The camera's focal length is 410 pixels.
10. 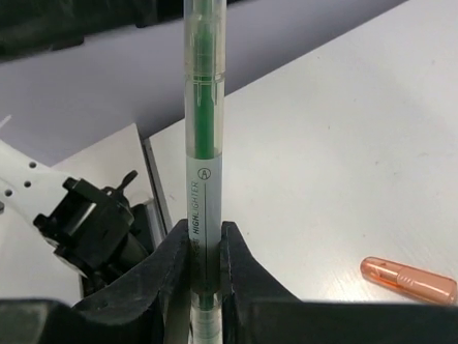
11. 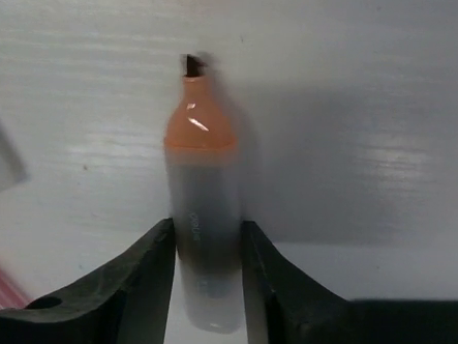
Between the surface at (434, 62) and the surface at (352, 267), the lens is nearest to the surface at (434, 62).
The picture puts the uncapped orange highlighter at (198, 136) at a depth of 12.4 cm.
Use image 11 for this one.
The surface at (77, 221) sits 15.1 cm from the camera.
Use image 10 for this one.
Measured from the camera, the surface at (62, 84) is 63.1 cm away.
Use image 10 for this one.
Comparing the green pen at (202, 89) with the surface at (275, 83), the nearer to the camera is the green pen at (202, 89).
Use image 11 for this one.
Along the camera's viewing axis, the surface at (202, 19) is 11.6 cm out.
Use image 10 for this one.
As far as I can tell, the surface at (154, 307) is 7.4 cm from the camera.
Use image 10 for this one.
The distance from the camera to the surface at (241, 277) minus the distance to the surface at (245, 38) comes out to -58.6 cm.
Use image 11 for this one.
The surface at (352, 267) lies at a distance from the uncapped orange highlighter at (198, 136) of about 7.7 cm.
